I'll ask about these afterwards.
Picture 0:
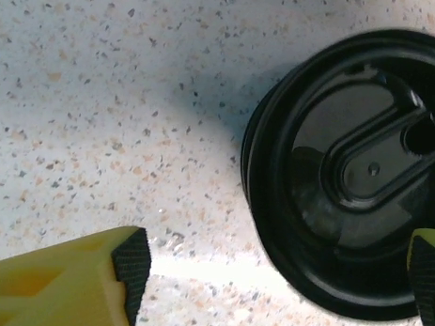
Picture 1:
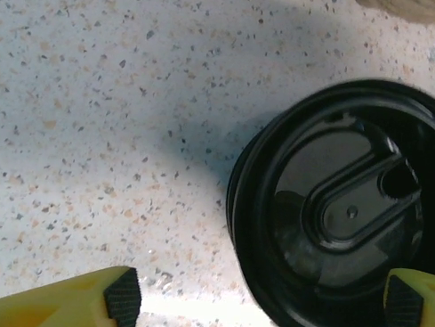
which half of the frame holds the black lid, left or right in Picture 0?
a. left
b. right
b. right
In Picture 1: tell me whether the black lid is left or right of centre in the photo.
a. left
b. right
b. right
